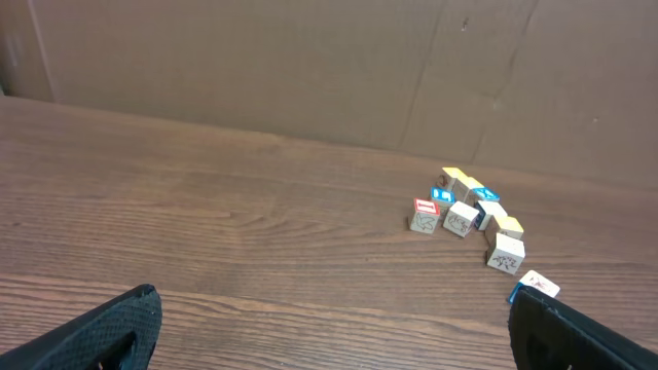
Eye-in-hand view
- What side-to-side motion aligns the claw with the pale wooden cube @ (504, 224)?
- 8.4 inches to the right.
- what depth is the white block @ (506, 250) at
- 14.4 inches.
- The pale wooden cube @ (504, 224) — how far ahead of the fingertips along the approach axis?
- 10.9 inches.
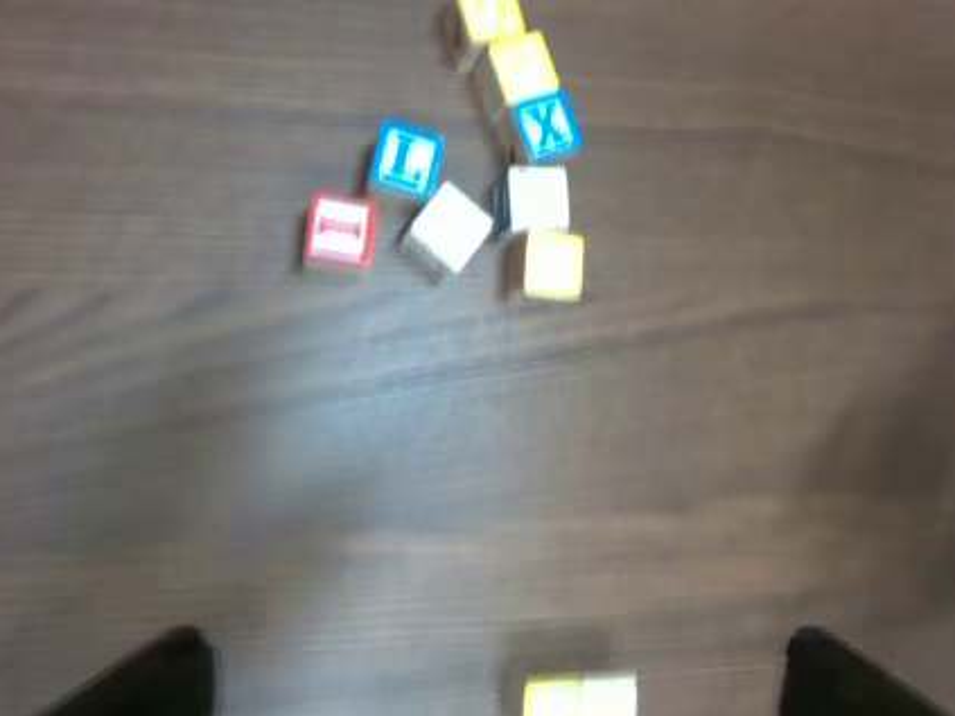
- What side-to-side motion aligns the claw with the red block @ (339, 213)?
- 2.6 inches to the left.
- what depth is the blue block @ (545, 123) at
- 14.2 inches.
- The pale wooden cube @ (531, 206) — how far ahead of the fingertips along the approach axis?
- 11.6 inches.
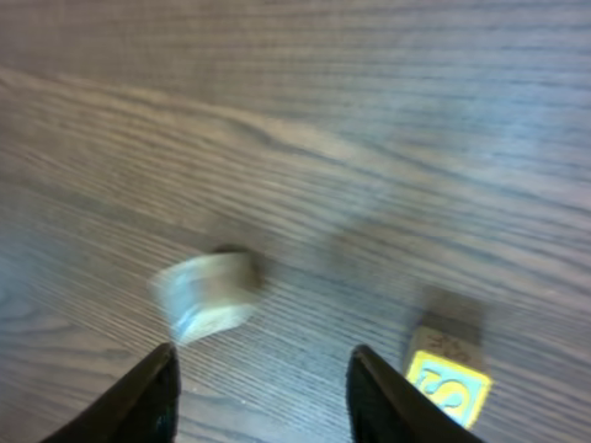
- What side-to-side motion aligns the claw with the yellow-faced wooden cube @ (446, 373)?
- 3.0 inches to the right.
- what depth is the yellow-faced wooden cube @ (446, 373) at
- 6.3 inches.
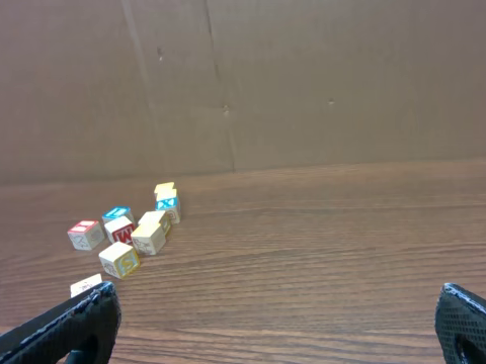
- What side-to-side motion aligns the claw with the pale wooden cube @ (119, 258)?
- 7.3 inches to the left.
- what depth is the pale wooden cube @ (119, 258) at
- 15.3 inches.
